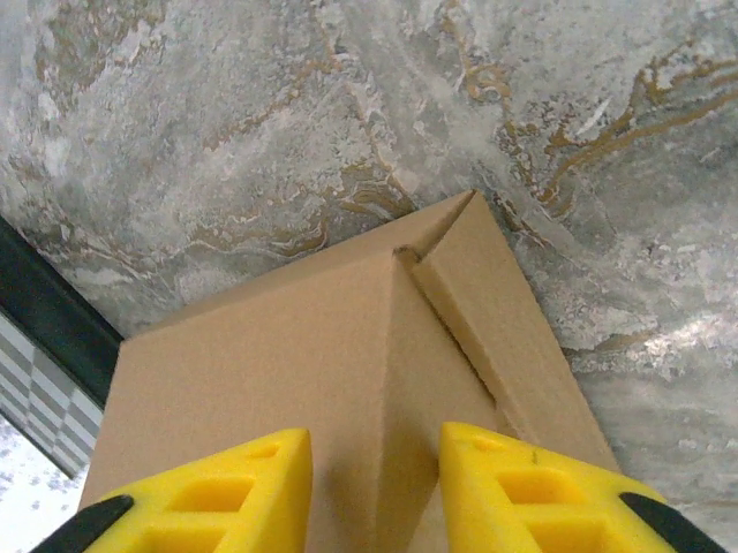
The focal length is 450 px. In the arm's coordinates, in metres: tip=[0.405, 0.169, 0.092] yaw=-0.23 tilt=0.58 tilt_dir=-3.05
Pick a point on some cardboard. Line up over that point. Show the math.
Cardboard: pixel (381, 339)
Where the gripper would land: (375, 447)
Error right in the image ≈ -0.007 m
Error up in the image ≈ 0.016 m
Image right, in the arm's axes = (cos(yaw), sin(yaw)) = (cos(-0.23), sin(-0.23)) = (0.974, -0.228)
Image up, in the arm's axes = (-sin(yaw), cos(yaw)) = (0.228, 0.974)
Move = error right × image right + error up × image up = -0.007 × (0.974, -0.228) + 0.016 × (0.228, 0.974) = (-0.003, 0.017) m
New position = tip + move = (0.405, 0.169) + (-0.003, 0.017) = (0.402, 0.186) m
Distance to move = √((-0.003)² + 0.017²) = 0.017 m
Already lined up (within 0.02 m)? 0.017 < 0.02, so yes
